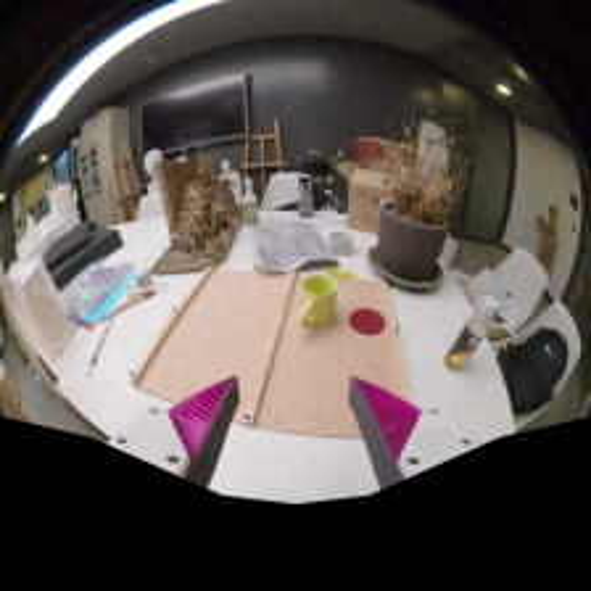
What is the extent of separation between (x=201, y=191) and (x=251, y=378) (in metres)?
0.73

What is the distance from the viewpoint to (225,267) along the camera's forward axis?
0.74m

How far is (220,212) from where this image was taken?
2.886 feet

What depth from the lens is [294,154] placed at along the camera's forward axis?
7.244 ft

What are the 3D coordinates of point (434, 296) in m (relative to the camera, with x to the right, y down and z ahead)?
(0.417, 0.008, 0.614)

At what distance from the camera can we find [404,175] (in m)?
0.59

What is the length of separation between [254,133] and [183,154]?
93.7cm

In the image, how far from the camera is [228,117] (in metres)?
1.89

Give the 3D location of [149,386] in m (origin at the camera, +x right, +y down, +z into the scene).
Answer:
(-0.312, 0.195, 0.382)

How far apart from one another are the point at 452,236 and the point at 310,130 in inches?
97.44

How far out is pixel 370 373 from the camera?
1.395 ft

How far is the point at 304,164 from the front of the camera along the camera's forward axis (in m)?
2.15

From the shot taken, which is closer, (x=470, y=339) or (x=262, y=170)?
(x=470, y=339)

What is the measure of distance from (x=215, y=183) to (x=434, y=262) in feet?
2.88

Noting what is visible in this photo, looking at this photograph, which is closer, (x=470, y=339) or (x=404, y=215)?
(x=470, y=339)

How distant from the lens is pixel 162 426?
7.7 cm

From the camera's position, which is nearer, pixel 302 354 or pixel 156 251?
pixel 302 354

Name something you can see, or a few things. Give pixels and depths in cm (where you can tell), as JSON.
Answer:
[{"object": "potted dried plant", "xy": [415, 233], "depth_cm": 54.3}, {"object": "light wooden board", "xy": [251, 344], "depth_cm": 49.0}, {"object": "brown sculpture", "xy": [199, 207]}, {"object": "yellow-green cup", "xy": [317, 299], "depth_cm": 47.1}, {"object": "white table", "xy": [291, 455], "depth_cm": 30.4}]
